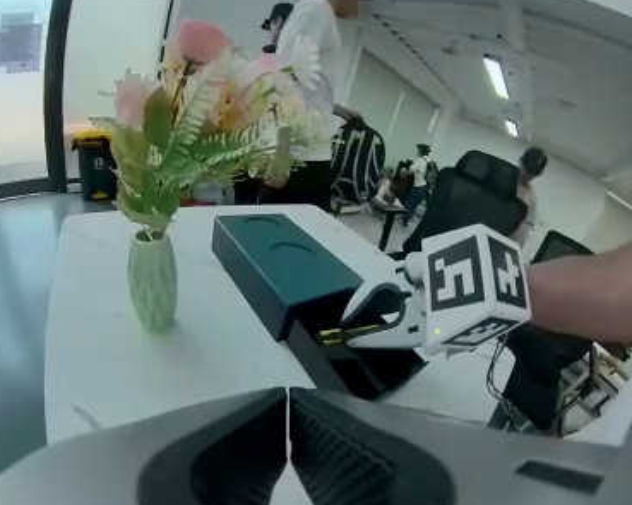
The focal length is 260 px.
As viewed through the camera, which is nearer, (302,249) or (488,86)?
(302,249)

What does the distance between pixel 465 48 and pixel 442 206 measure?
10.276 ft

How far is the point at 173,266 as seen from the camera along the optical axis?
0.258 m

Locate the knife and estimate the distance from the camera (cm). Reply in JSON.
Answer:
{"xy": [346, 332], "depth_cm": 31.4}

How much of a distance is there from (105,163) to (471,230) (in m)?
2.739

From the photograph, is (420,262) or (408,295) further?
(408,295)

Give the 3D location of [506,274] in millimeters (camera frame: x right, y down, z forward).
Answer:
(151, 16, 184)

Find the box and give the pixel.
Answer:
(362, 363)

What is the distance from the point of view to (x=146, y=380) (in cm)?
22.3

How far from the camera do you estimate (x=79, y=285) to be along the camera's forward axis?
0.940 ft

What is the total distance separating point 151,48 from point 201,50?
9.609 feet

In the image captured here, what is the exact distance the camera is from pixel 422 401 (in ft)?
1.036

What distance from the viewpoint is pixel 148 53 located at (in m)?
1.848

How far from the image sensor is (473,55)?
2.836 meters

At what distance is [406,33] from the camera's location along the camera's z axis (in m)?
3.069

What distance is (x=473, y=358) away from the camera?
42.8 cm

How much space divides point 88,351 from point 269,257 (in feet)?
0.884

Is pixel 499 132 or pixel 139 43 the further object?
pixel 499 132

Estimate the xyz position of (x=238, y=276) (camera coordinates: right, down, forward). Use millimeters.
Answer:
(-121, 38, 394)
